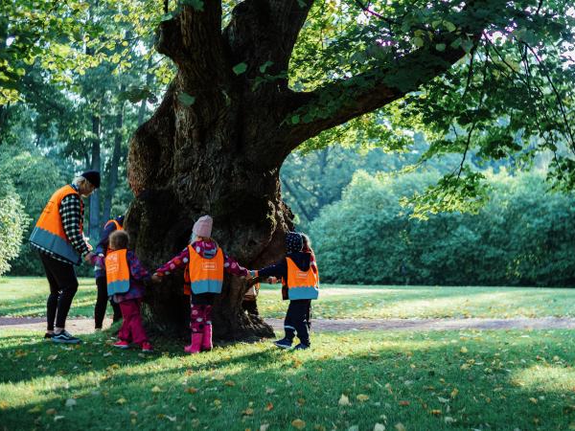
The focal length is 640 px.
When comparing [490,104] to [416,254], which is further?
[416,254]

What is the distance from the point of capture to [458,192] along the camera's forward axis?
41.6 feet

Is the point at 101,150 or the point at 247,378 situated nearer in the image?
the point at 247,378

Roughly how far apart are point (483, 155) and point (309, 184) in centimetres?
4093

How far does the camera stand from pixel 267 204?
903cm

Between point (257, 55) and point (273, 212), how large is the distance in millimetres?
2202

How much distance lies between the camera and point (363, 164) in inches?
1959

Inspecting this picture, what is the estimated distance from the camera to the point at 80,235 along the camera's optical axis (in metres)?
8.30

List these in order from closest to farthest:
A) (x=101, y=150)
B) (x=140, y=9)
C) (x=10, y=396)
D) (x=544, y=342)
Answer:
1. (x=10, y=396)
2. (x=544, y=342)
3. (x=140, y=9)
4. (x=101, y=150)

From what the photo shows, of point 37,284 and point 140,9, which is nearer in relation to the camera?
point 140,9

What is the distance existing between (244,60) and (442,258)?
23586mm

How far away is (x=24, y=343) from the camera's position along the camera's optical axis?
846 centimetres

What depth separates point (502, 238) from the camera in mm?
29237

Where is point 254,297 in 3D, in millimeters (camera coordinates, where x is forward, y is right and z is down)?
(10160, -518, 1294)

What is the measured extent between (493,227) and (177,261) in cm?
2400

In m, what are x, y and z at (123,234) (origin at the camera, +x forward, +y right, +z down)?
(8.28, -2.09, 0.24)

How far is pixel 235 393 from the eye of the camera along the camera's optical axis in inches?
236

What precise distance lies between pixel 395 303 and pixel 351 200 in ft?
57.6

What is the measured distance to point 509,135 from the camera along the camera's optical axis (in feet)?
31.4

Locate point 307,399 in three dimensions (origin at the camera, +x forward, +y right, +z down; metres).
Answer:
(5.82, 0.18, 1.68)

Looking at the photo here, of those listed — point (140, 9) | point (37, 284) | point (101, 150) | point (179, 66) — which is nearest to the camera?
point (179, 66)

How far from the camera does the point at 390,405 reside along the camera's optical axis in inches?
222

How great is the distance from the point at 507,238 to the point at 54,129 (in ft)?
102
